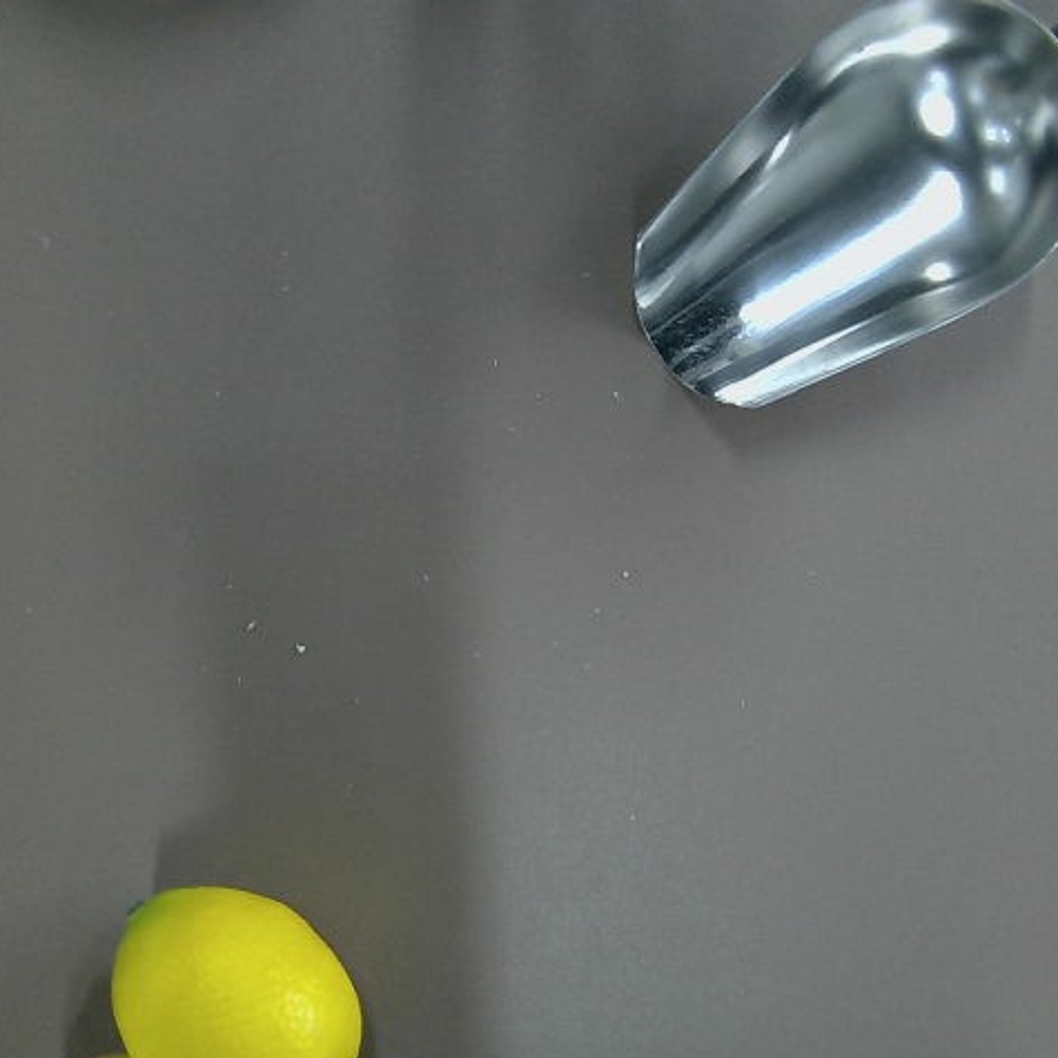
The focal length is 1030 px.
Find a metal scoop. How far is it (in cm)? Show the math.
Location: (863, 201)
Edges: (807, 57), (1019, 279)
Span in pixels = √((1019 − 807)² + (279 − 57)²) = 307 px
Actual span ≈ 9.5 cm
Distance from the camera = focal length × actual span / span in pixels = 1030 × 9.5 / 307 = 31.9 cm
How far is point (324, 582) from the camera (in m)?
0.365
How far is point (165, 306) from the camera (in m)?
0.362
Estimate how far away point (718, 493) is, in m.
0.359
